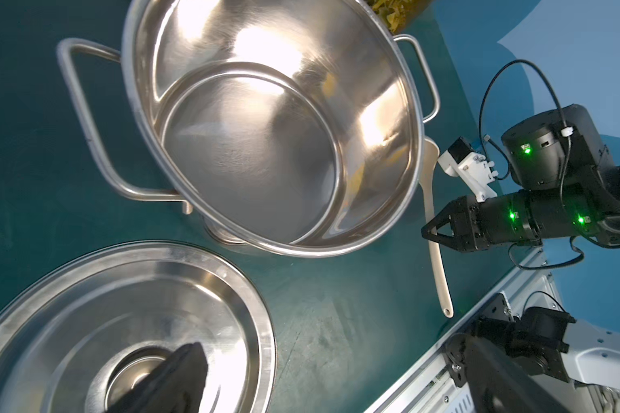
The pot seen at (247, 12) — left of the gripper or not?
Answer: yes
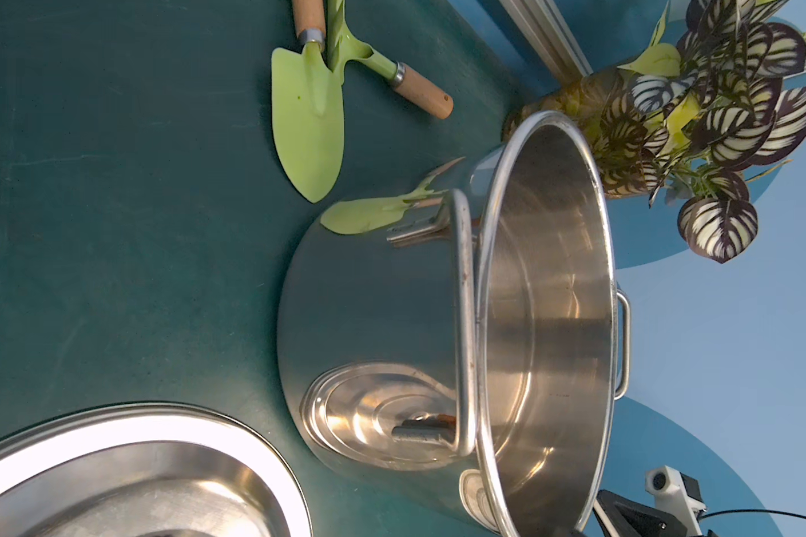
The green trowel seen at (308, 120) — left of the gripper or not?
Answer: yes
